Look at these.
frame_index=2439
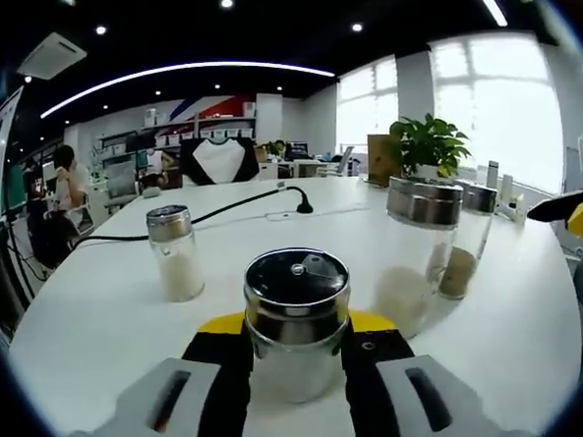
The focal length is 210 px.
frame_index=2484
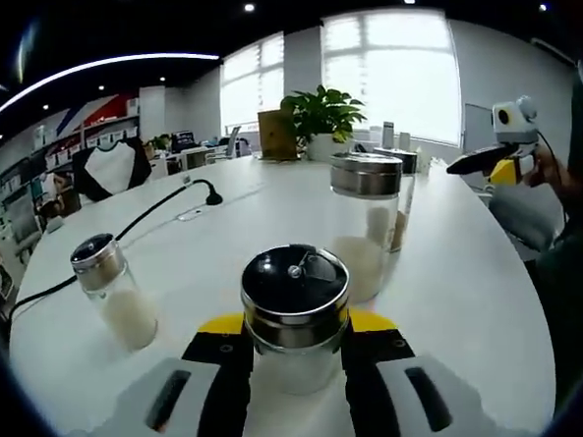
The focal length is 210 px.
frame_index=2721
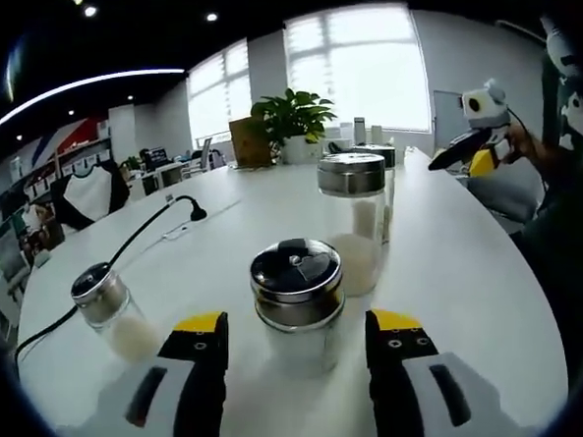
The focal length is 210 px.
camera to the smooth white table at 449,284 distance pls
15.9 cm
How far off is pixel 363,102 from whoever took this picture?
205.7 cm
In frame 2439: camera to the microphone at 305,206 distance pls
45.5 cm
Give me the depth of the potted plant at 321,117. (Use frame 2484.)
81.7 cm
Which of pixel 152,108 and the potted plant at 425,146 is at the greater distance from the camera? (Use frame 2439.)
pixel 152,108
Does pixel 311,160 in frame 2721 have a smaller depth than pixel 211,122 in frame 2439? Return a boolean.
true
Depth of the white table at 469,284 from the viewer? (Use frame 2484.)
15.7 cm
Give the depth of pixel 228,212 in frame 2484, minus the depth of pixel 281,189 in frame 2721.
-17.4 cm
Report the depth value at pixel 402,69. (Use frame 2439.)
209.0 cm
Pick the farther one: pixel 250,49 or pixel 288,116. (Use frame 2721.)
pixel 250,49
